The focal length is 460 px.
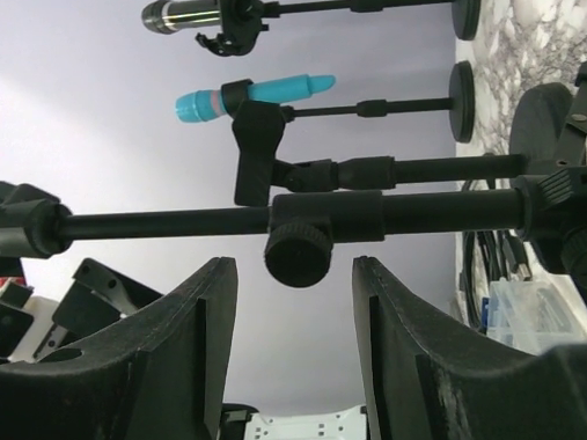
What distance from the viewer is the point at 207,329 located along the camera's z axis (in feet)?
0.34

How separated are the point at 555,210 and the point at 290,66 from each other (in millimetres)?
692

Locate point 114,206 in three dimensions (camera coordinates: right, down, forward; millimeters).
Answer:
(-356, -27, 918)

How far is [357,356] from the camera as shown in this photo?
3.050 feet

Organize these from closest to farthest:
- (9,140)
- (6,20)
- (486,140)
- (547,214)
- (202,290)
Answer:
(202,290), (547,214), (486,140), (6,20), (9,140)

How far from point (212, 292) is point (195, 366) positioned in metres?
0.02

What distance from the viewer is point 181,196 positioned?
0.88 m

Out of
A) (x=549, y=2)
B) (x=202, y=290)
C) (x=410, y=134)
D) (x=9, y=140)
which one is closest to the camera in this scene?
(x=202, y=290)

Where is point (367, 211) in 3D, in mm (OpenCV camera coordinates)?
(26, -3, 157)

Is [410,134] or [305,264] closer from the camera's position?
[305,264]

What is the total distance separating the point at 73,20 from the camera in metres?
0.82

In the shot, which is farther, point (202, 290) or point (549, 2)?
point (549, 2)

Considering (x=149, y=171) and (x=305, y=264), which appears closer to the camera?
(x=305, y=264)

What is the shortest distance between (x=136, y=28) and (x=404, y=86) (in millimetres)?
483

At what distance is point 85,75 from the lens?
0.85m

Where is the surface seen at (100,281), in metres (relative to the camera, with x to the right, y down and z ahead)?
(-0.163, 0.052, 0.392)

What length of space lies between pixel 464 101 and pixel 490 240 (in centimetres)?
18.6

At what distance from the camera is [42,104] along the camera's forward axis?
880mm

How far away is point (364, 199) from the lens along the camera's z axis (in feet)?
0.52

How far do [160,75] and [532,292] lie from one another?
2.338 ft

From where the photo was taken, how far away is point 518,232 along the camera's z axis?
0.505ft

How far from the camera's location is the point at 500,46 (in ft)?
1.39

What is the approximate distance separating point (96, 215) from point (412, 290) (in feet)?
2.45
